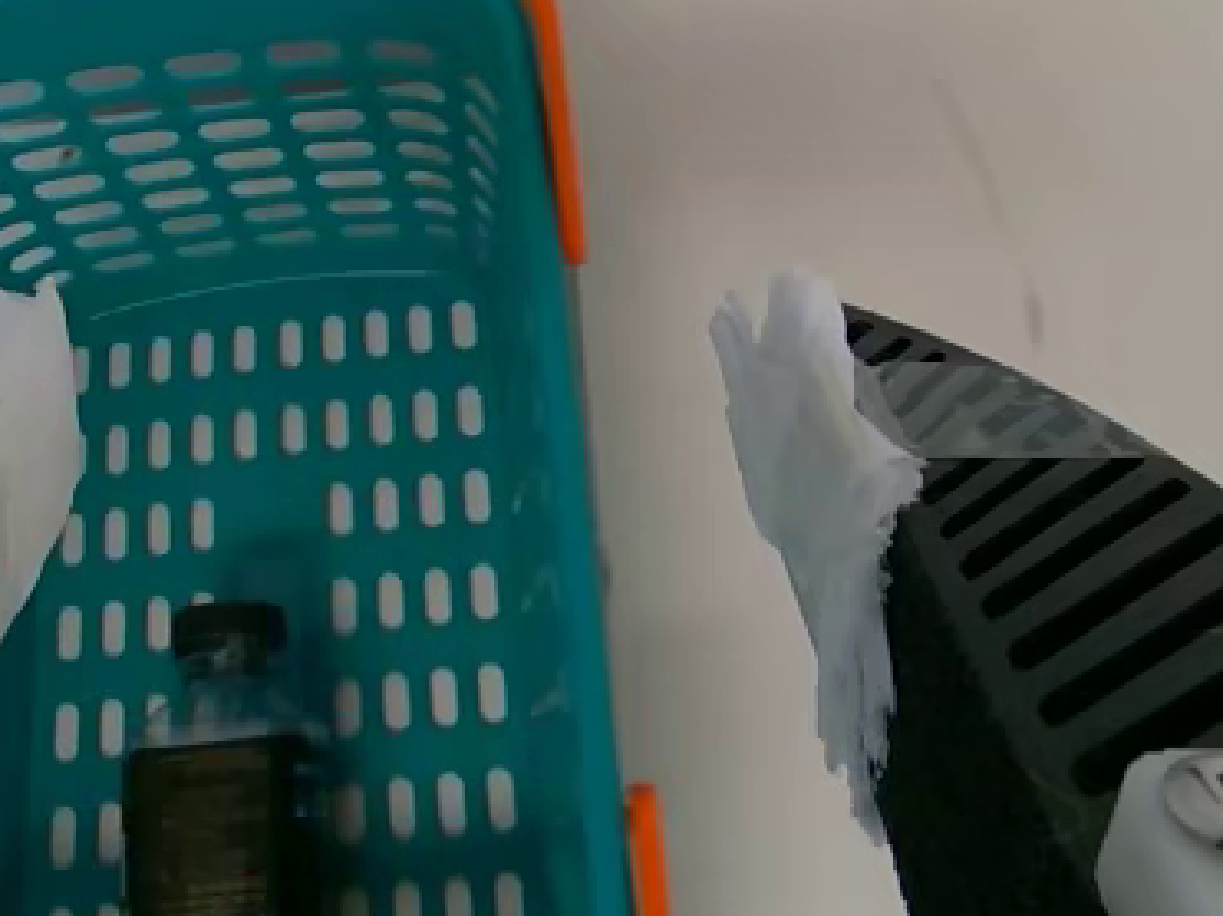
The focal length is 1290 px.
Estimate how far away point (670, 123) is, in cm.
39.9
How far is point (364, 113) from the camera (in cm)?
45.1
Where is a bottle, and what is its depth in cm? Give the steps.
Position in the image: (225, 887)
Edge pixels: (127, 870), (321, 867)
Size in pixels = √((321 - 127)² + (870 - 867)²) = 194 px
True size ≈ 6.2 cm
Depth = focal length × true size / size in pixels = 1290 × 6.2 / 194 = 41.2 cm
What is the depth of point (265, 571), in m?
0.504
